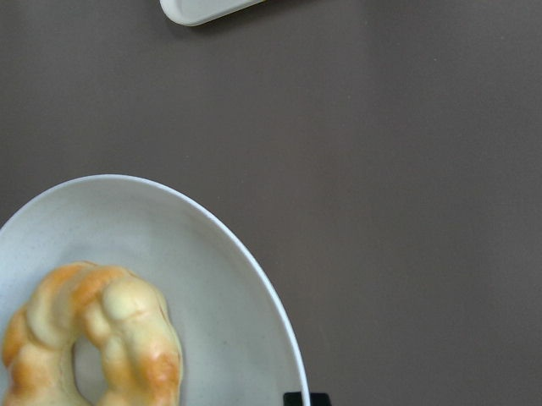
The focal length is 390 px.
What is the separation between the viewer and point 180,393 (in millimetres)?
180

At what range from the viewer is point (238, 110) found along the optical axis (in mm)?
316

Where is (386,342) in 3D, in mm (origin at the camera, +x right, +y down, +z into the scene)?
(80, 99, 273)

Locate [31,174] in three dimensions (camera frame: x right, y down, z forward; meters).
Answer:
(-0.256, -0.029, 0.417)

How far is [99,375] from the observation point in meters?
0.18

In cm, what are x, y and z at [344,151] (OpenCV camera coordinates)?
(5.3, -3.6, 28.6)

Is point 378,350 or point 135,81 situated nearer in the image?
point 378,350

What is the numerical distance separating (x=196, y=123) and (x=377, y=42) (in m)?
0.16

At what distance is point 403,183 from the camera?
27.0cm

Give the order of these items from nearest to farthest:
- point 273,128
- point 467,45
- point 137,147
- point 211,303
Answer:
point 211,303, point 467,45, point 273,128, point 137,147

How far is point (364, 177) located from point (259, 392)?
0.549ft

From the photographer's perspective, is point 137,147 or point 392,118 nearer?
point 392,118

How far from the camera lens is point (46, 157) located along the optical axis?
41.0cm

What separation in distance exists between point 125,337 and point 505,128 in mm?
248

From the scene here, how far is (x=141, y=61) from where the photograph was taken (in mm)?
359

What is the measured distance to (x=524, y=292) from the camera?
24.2 centimetres

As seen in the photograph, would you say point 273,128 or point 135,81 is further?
point 135,81

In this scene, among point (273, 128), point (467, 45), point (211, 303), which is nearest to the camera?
point (211, 303)

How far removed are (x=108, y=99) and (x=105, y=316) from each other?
0.27 metres

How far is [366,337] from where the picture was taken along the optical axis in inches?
10.94

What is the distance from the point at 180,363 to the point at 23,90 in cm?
39.2

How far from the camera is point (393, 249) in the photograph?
27.2 centimetres

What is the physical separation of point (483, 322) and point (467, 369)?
1.27 inches
